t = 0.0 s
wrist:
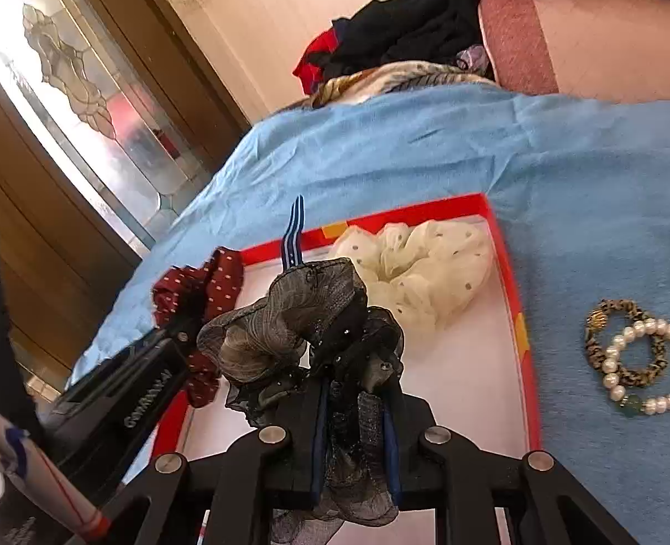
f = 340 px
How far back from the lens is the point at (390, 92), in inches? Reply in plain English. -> Looks like 21 inches.
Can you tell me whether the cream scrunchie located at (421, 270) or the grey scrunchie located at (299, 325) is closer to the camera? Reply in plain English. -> The grey scrunchie is closer to the camera.
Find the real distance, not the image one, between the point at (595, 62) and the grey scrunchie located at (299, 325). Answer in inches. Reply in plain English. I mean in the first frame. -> Roughly 21 inches in a straight line.
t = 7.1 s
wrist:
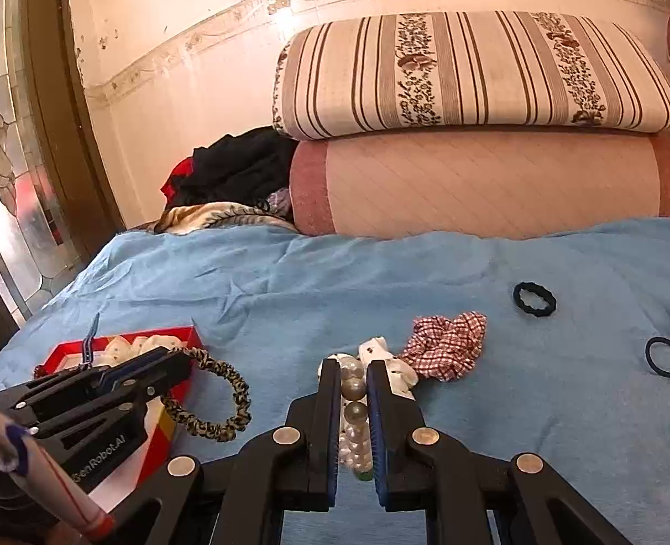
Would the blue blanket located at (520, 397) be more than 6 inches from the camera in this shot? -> Yes.
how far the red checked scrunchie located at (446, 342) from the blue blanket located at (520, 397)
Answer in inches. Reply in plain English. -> Straight line: 3 inches.
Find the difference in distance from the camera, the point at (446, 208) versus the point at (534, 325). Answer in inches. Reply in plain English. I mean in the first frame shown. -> It's 3 inches deeper.
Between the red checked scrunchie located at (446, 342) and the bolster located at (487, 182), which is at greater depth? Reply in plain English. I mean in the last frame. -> Probably the bolster.
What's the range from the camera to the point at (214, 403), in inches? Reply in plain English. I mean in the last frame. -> About 12 inches.
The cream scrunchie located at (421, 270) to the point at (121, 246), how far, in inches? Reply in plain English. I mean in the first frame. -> Around 35 inches, point to point.
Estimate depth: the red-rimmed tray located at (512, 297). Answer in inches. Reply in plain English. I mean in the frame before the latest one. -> About 7 inches.
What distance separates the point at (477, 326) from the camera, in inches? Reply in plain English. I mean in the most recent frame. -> It's roughly 11 inches from the lens.
